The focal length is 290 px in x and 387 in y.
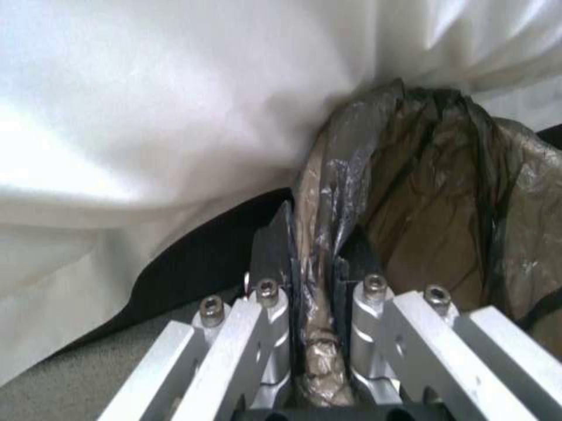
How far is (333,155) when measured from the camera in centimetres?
11.9

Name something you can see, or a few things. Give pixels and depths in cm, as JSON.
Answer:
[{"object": "brown bag", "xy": [433, 217], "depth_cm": 19.7}]

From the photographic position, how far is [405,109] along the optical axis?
16.3 centimetres

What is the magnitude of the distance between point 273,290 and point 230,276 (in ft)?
0.433

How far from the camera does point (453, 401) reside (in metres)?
0.064

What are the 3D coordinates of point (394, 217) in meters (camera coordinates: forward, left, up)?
(0.203, -0.082, -0.002)

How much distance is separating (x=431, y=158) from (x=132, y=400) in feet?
0.606

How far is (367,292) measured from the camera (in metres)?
0.096

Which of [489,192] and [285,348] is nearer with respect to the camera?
[285,348]

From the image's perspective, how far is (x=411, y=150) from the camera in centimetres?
18.0

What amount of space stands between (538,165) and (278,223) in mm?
154

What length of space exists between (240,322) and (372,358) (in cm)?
4.8

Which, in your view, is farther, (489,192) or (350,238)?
(489,192)

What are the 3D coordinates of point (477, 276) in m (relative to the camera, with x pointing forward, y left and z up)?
(0.194, -0.136, -0.033)

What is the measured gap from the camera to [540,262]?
0.563 feet

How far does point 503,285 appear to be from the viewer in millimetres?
185

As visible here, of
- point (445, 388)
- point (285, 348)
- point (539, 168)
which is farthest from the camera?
point (539, 168)

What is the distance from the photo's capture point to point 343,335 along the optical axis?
0.106 meters
